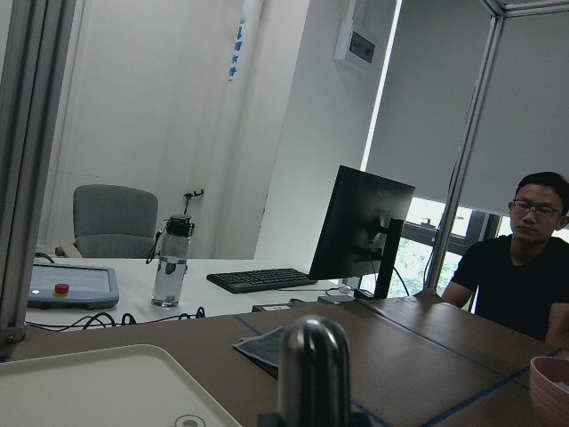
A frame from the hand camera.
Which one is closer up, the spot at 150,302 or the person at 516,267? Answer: the spot at 150,302
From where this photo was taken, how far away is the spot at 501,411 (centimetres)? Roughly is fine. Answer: approx. 66 cm
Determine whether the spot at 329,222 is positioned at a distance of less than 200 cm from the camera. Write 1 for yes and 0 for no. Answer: 1
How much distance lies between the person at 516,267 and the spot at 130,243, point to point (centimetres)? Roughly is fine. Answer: approx. 177 cm
